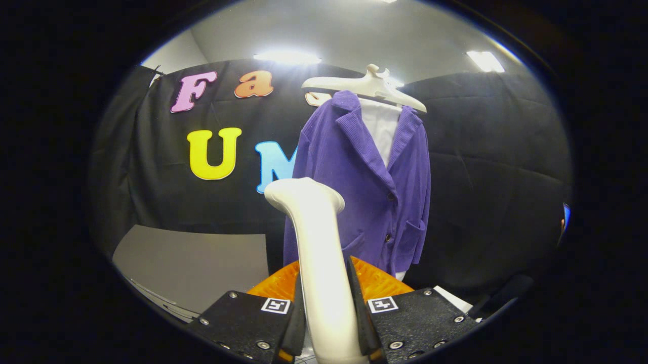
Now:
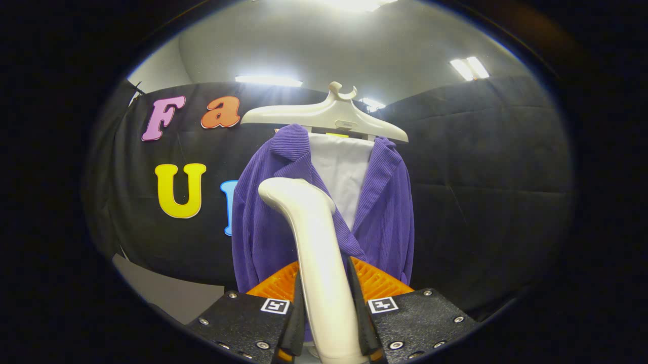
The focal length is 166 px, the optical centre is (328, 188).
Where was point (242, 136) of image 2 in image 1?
[275, 104]
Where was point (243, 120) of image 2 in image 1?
[304, 85]
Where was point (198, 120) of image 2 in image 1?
[232, 91]
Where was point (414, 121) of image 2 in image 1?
[431, 99]
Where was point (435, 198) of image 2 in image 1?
[447, 166]
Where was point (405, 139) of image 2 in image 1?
[424, 110]
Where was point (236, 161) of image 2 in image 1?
[270, 125]
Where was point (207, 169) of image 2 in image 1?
[243, 132]
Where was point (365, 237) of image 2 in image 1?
[395, 175]
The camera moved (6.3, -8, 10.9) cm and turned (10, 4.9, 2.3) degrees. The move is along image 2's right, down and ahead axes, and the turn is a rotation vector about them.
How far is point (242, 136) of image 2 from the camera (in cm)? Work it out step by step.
In image 1: (275, 104)
Lens distortion: too large to triangulate
Depth ≈ 76.6 cm
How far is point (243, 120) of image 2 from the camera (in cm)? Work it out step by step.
In image 1: (304, 85)
Lens distortion: too large to triangulate
Depth ≈ 26.6 cm
